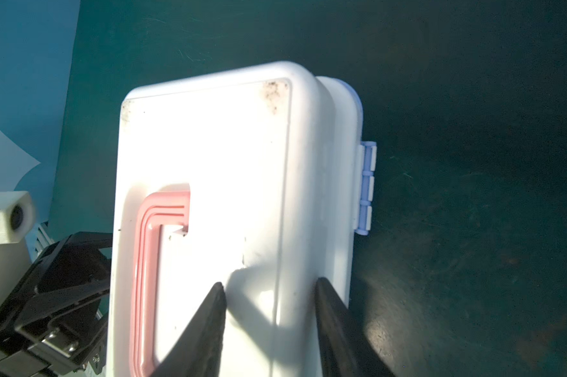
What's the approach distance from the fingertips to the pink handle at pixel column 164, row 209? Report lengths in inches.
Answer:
Estimated 1.4 inches.
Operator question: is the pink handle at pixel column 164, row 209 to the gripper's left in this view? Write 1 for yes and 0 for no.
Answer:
1
